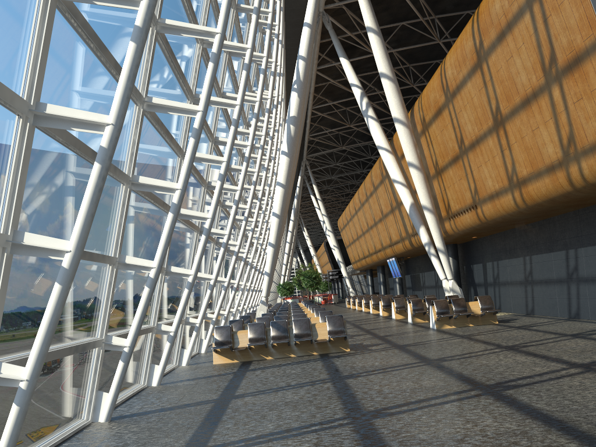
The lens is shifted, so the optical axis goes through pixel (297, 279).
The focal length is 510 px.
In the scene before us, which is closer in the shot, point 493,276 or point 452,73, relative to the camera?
point 452,73

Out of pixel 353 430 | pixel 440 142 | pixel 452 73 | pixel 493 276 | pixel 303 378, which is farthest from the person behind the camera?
pixel 493 276

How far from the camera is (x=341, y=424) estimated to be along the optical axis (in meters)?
5.67

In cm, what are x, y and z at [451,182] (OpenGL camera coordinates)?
(528, 332, -1758)

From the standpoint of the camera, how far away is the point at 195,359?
44.5 feet

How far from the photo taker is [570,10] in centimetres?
929

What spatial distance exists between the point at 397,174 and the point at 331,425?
58.6ft

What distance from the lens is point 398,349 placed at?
11.6 m

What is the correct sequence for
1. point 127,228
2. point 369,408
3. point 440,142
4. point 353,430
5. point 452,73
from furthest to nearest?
point 440,142 → point 452,73 → point 127,228 → point 369,408 → point 353,430

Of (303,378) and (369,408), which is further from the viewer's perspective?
(303,378)

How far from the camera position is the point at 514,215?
14.5m

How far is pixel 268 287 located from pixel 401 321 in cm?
533

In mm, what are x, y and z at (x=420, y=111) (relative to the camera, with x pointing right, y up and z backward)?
(4336, 5938, -18162)

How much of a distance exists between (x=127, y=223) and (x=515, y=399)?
18.6 ft

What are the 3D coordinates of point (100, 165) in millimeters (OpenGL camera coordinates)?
(-1661, 963, -4327)

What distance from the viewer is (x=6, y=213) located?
432 cm

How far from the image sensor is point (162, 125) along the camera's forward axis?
26.5 ft

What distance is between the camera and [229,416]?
658 centimetres

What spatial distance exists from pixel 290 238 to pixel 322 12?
94.9ft

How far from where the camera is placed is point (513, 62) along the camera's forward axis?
11.6 meters

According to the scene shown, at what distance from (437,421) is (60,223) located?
4.47 m

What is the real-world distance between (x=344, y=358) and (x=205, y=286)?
5716mm

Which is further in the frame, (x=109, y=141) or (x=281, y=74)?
(x=281, y=74)
